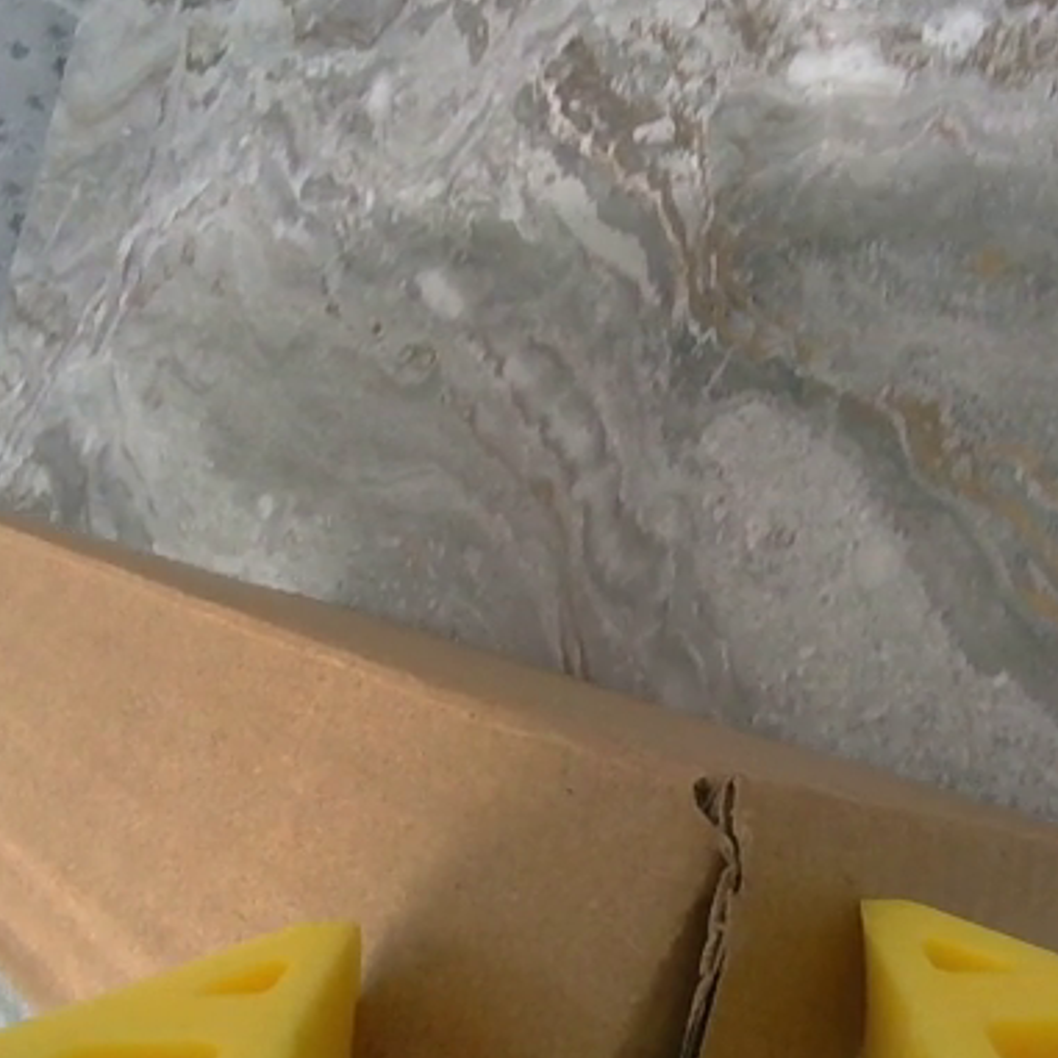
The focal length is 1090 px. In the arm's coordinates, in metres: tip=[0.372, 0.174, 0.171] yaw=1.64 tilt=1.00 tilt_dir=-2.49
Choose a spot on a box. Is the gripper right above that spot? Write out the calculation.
Box: pixel (148, 762)
Where the gripper would land: (599, 967)
Offset right in the image ≈ -0.062 m
Offset up in the image ≈ 0.023 m
Image right, in the arm's axes = (cos(yaw), sin(yaw)) = (cos(1.64), sin(1.64)) = (-0.069, 0.998)
Image up, in the arm's axes = (-sin(yaw), cos(yaw)) = (-0.998, -0.069)
Move = offset right · image right + offset up · image up = -0.062 · (-0.069, 0.998) + 0.023 · (-0.998, -0.069) = (-0.019, -0.063) m
Goal = tip + move = (0.372, 0.174) + (-0.019, -0.063) = (0.353, 0.111) m
Length of the move = √((-0.019)² + (-0.063)²) = 0.066 m
Lined up (within 0.02 m)? 0.066 ≥ 0.02, so no
